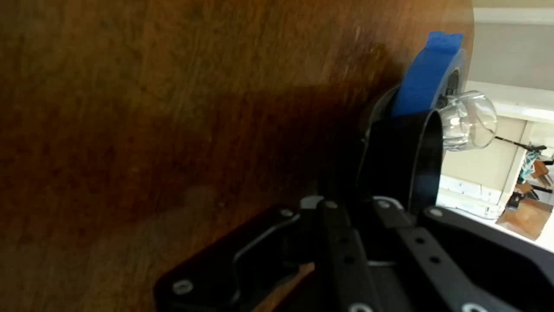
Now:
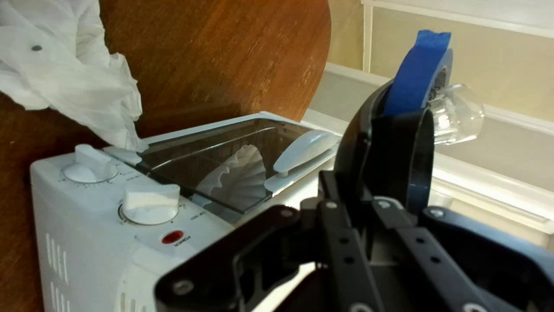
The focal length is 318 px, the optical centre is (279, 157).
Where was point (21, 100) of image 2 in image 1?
out of view
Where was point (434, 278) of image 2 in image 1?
on the gripper
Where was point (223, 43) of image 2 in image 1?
hidden
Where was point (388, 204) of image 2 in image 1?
on the gripper
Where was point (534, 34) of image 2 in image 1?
out of view
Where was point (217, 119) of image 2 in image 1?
hidden
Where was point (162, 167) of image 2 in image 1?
out of view
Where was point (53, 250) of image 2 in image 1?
out of view
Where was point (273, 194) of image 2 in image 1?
out of view
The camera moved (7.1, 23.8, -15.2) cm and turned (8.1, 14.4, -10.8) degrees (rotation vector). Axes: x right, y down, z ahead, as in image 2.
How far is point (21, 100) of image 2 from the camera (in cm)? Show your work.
Match in image 1: out of view, so can't triangulate
Estimated depth ≈ 23.6 cm
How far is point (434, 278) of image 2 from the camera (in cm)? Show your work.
Match in image 1: it moves with the camera, so can't triangulate
Estimated depth ≈ 7.9 cm
